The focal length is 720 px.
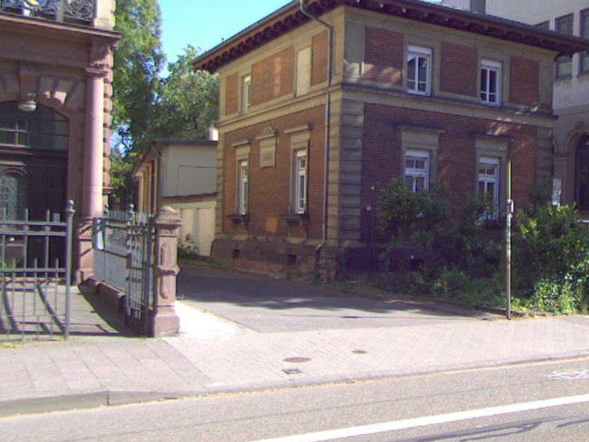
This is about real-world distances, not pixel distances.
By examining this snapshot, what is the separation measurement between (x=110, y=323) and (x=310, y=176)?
34.0 feet

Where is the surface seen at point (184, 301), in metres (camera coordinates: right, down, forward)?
(-1.89, 1.35, 13.00)

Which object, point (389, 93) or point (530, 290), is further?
point (389, 93)

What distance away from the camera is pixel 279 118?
73.2 feet

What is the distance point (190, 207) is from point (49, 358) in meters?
22.0

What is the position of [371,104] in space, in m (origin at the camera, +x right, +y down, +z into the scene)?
(2.09, -3.01, 19.40)

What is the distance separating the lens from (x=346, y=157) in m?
19.0

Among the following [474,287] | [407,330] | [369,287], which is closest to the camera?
[407,330]

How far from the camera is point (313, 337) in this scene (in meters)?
10.2

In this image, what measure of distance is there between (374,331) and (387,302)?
3519 millimetres

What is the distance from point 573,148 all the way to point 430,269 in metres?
14.0

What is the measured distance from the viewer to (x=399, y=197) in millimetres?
16608

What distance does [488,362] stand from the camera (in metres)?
9.26

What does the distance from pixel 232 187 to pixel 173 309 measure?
1410cm

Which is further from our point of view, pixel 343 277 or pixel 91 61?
pixel 343 277

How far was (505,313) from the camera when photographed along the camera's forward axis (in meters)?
12.7

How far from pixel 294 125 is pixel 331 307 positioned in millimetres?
8784

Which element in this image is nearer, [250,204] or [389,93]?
[389,93]

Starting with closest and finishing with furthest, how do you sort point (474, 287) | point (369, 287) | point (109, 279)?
point (109, 279), point (474, 287), point (369, 287)

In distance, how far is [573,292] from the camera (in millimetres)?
13745

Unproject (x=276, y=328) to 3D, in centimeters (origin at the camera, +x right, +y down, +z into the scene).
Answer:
(-23, 151, 1067)

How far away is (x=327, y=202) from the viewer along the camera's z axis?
63.1ft

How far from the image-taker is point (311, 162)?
2025cm
